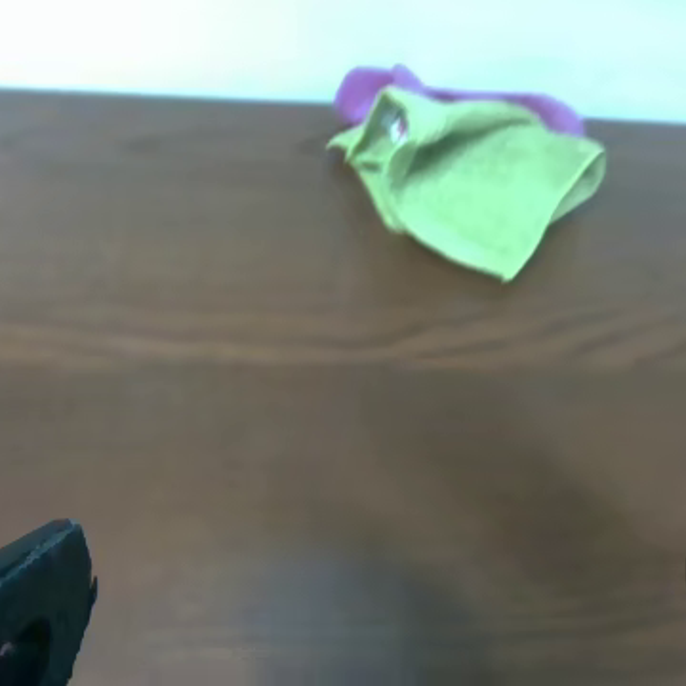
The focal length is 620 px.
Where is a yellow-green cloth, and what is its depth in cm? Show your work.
Position in the image: (471, 174)
Opposite edges: (362, 124), (556, 216)
Apparent size = sqrt((556 - 362)^2 + (216 - 124)^2) = 215 px
Physical size ≈ 15.9 cm
Distance = focal length * physical size / apparent size = 620 * 15.9 / 215 = 45.9 cm
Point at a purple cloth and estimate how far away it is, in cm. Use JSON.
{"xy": [349, 98], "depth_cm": 52.9}
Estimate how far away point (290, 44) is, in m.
0.571
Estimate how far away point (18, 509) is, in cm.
26.6
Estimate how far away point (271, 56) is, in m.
0.578
